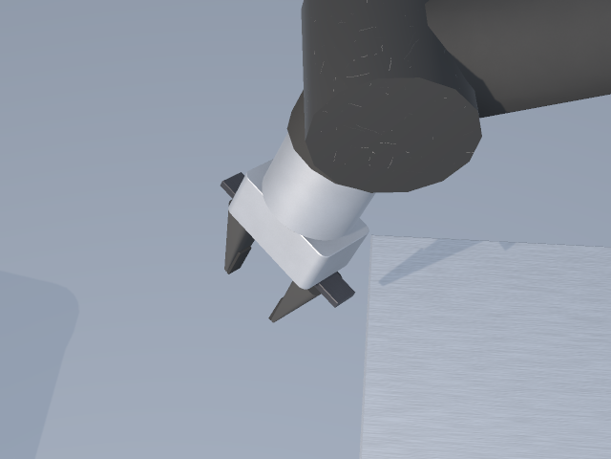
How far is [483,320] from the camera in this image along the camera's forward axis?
103.2cm

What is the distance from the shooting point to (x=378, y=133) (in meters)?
0.696

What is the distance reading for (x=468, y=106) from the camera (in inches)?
26.72

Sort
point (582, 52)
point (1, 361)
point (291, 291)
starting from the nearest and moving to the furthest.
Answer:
point (582, 52) → point (291, 291) → point (1, 361)

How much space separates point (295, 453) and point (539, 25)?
3.812 feet

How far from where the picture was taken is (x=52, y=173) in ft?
6.771

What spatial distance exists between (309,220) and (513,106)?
0.165 meters

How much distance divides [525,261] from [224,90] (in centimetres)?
120.1

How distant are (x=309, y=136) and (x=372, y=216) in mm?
1302

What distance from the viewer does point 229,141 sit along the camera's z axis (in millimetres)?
2102

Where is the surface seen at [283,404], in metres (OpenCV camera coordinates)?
(-0.035, 0.271, 1.779)

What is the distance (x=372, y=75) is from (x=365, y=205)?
15.0 cm

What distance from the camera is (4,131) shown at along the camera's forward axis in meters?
2.126

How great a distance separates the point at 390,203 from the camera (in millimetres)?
2010

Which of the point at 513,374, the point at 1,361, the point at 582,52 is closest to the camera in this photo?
the point at 582,52

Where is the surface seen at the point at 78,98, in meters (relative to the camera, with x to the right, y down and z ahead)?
(-0.429, -0.246, 2.171)

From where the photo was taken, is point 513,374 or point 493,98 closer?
point 493,98

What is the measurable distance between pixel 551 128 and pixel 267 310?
643 mm

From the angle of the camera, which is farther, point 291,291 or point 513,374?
point 513,374

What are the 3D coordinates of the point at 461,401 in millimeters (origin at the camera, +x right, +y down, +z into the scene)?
(134, 147, 984)

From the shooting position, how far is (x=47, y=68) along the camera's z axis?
2.221 metres

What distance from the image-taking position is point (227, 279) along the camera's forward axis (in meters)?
1.920

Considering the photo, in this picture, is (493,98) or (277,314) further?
(277,314)
